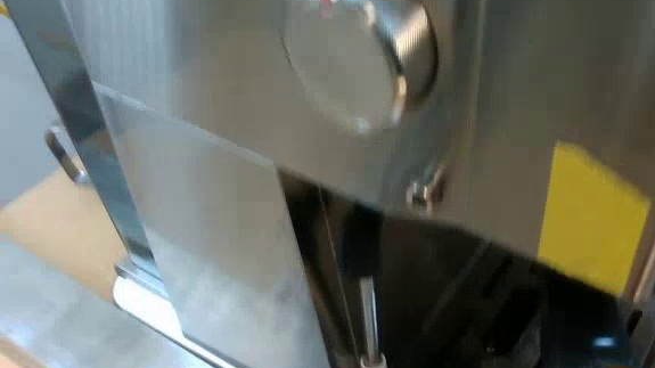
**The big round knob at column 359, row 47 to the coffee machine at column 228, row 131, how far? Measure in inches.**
3.5

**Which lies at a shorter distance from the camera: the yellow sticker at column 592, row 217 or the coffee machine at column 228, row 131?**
yellow sticker

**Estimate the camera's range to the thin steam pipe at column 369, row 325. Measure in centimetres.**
30.2

